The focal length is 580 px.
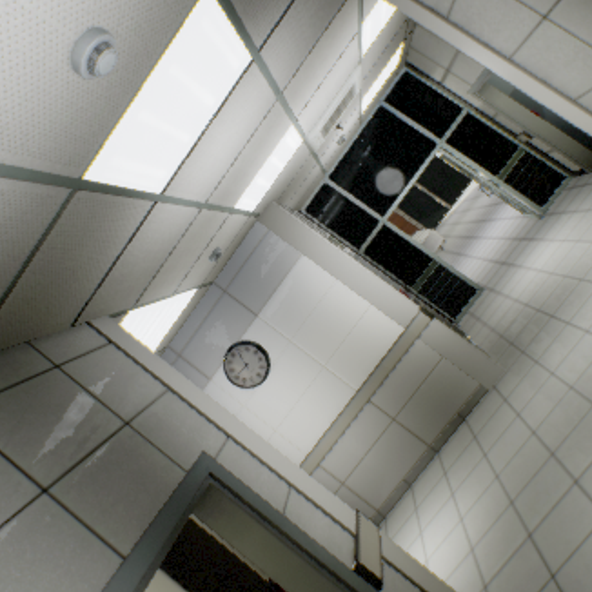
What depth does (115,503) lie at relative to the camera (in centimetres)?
249

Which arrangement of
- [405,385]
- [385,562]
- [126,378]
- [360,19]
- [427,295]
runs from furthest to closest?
[427,295] > [405,385] > [360,19] > [385,562] > [126,378]

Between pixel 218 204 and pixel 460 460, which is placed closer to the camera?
pixel 218 204

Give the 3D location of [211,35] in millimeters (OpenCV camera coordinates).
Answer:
(-394, -1202, 2559)

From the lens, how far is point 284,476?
3.73m

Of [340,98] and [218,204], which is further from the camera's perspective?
[340,98]

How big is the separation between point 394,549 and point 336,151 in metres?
6.68

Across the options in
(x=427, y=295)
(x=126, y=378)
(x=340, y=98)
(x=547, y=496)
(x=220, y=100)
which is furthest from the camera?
(x=427, y=295)

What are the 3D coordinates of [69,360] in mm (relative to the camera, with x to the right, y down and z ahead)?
(-1282, 354, 3225)

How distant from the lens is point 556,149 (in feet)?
29.1

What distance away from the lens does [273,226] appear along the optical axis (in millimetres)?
6911

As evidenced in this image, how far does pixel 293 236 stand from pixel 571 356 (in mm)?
3132

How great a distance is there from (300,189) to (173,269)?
13.2ft

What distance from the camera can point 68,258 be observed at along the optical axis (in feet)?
9.20

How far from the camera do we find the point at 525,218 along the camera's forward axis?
10663 mm

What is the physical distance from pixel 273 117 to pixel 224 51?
167 cm

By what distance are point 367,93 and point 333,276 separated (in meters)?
2.92

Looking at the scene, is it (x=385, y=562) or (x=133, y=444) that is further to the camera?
(x=385, y=562)

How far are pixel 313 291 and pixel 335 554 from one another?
3.89m

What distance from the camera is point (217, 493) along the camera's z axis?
313 centimetres

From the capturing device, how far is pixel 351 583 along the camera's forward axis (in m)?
3.17

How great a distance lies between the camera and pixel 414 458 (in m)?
7.06

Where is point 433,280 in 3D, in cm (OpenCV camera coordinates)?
(229, -30, 1007)
